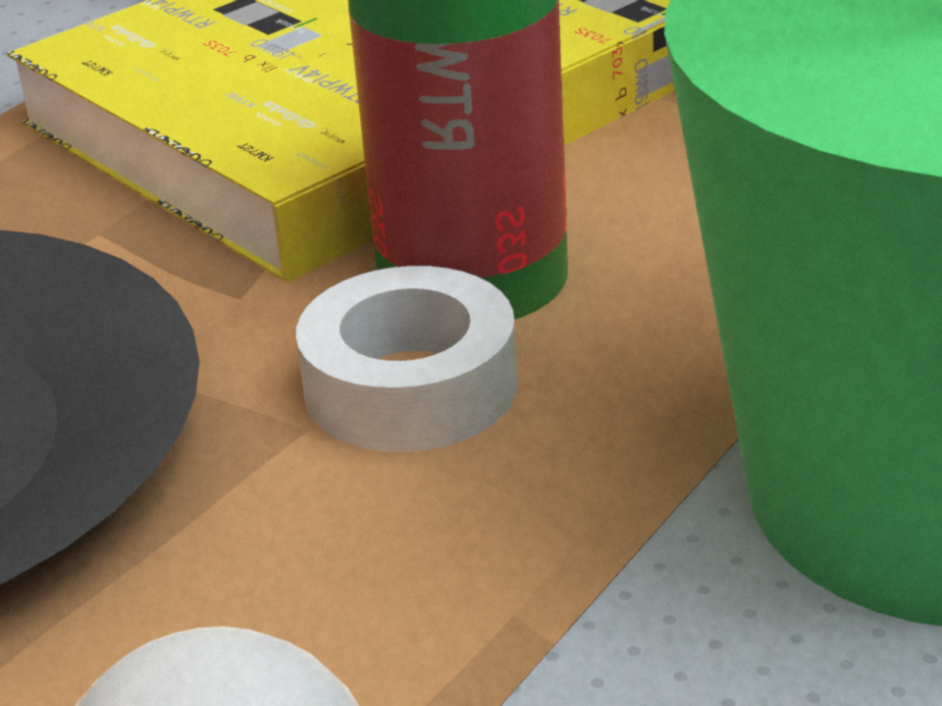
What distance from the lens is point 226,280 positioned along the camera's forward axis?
49.9 centimetres

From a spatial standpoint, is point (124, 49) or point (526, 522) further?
point (124, 49)

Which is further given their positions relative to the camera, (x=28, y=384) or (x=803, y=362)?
(x=28, y=384)

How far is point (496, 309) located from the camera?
444 millimetres

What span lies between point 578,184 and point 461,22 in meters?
0.116

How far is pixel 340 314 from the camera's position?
0.446m

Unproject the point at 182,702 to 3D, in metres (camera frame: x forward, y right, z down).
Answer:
(0.287, -0.046, 0.055)

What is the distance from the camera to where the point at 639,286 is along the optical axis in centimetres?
48.4

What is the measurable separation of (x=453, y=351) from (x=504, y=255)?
0.042m

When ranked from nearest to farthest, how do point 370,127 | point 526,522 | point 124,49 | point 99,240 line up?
point 526,522 < point 370,127 < point 99,240 < point 124,49

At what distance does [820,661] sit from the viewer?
365 mm

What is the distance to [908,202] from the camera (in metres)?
0.301

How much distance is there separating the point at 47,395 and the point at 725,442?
0.168 m

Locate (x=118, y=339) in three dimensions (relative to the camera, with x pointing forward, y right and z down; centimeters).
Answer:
(45.5, -8.9, -0.3)

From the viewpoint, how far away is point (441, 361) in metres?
0.427

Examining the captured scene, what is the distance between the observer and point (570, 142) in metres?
0.553

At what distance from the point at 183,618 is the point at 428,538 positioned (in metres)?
0.057

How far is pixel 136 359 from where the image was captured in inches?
17.58

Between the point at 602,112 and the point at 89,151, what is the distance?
15.9 centimetres

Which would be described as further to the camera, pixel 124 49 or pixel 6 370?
pixel 124 49

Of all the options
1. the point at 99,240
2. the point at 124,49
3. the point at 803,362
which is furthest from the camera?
the point at 124,49

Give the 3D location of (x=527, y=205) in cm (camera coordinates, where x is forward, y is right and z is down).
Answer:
(45.8, 1.4, -3.7)

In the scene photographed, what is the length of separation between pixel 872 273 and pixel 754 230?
26mm
